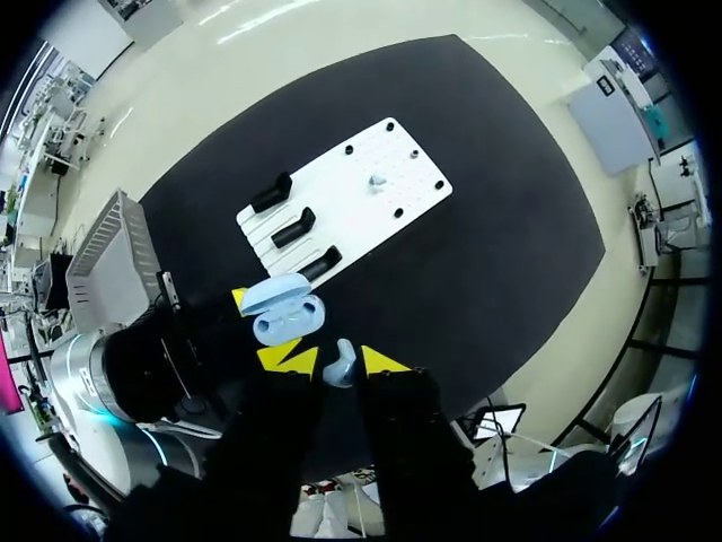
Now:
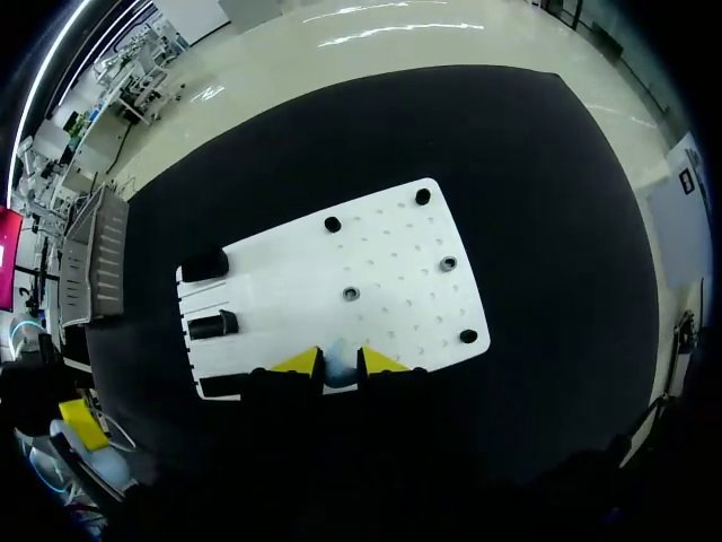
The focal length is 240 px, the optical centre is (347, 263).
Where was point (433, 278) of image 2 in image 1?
[410, 162]
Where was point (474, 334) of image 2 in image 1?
[442, 183]
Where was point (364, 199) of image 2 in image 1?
[360, 134]
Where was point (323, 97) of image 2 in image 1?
[304, 83]
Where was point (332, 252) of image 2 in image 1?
[353, 164]
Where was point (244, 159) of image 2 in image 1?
[264, 131]
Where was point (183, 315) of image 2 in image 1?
[257, 242]
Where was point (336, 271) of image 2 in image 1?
[360, 172]
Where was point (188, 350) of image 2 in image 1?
[269, 267]
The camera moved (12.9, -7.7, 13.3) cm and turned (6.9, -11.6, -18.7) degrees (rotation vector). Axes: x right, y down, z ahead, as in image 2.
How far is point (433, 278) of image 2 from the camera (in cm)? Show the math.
Same point in image 1: (410, 162)
Lens distortion: too large to triangulate
Depth by eye ≈ 18.2 cm
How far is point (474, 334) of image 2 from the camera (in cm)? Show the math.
Same point in image 1: (442, 183)
Lens distortion: too large to triangulate
Depth by eye ≈ 16.2 cm
